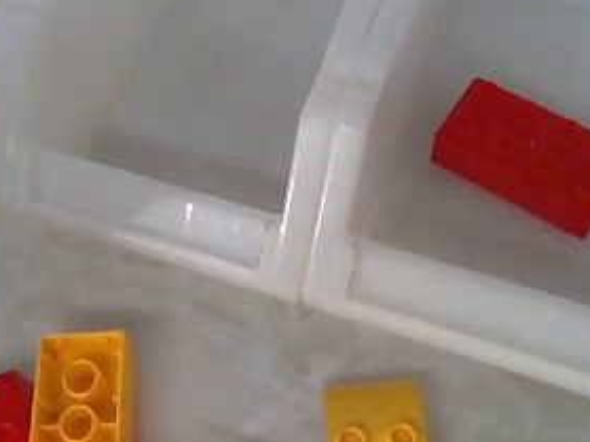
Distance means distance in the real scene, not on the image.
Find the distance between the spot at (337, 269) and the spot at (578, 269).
9.5 cm
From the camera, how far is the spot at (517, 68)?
35.0 cm
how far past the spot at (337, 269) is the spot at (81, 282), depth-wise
5.1 cm
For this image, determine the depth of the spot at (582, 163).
30.3 cm
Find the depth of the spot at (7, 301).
32.3 cm
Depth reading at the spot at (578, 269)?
31.0 cm
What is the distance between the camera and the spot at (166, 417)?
29.8 cm
